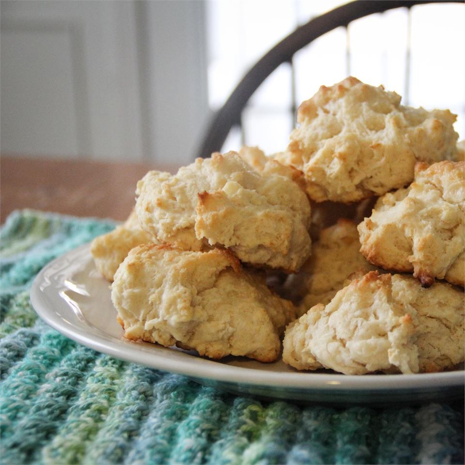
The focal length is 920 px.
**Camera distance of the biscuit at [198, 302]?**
36 centimeters

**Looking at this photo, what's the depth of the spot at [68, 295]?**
43 centimeters

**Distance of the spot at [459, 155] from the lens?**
41 centimeters

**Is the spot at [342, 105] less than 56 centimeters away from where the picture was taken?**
Yep

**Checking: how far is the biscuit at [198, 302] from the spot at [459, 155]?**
14 centimeters

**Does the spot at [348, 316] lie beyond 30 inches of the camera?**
Nope

